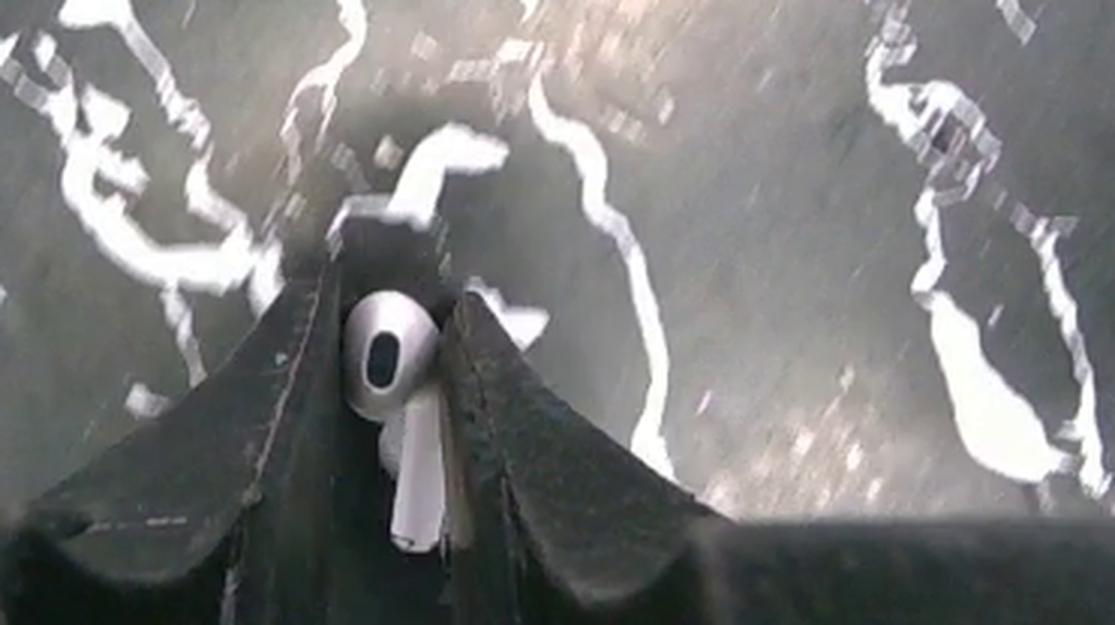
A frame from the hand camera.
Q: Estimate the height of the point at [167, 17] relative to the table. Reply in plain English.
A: Relative to the table, the height of the point at [167, 17] is 0 mm.
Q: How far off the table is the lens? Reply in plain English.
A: The camera is 153 mm above the table.
